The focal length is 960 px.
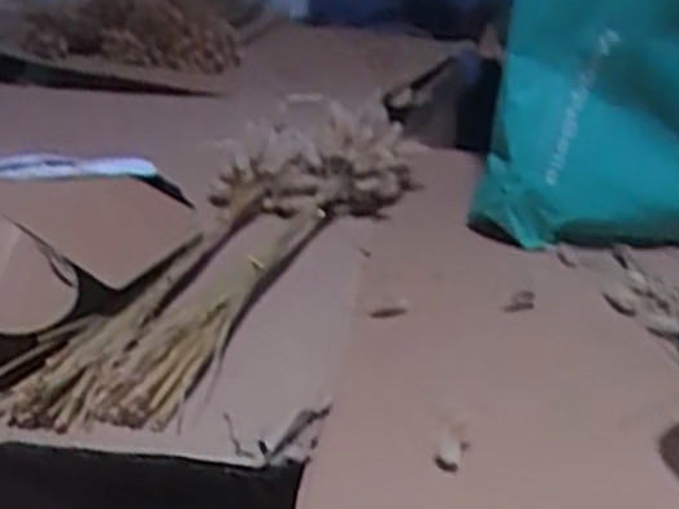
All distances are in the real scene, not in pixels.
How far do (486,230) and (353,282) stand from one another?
0.609ft

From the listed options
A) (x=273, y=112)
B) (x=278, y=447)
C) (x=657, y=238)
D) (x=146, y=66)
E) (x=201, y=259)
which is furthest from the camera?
(x=146, y=66)

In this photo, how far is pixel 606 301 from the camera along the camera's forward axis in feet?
2.914

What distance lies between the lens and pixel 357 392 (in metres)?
0.735

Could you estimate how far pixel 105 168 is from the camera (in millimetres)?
853

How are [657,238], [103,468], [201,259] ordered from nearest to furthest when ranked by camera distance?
[103,468] → [201,259] → [657,238]

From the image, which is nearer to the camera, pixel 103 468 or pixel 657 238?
pixel 103 468

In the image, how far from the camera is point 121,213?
2.710 feet

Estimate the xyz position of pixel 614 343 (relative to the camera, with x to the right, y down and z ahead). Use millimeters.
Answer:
(240, 77, 832)

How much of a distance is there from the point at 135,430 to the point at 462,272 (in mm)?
383

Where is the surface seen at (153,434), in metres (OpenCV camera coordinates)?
(-0.125, 0.121, 0.648)

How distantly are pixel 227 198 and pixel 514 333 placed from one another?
38.4 cm

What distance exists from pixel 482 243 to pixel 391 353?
267mm

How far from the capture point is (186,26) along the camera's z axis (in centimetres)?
171.0

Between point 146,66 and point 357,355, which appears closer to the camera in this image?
point 357,355

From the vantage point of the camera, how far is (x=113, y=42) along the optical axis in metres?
1.707

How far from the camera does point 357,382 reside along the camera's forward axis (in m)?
0.752

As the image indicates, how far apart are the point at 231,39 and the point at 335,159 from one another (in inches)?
30.11

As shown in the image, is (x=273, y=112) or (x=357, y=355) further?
(x=273, y=112)

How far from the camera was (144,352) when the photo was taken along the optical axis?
0.692m

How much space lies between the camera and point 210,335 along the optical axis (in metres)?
0.726

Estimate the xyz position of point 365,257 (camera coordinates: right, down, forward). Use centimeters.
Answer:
(2.6, 0.3, 95.6)

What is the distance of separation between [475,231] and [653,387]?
1.053ft
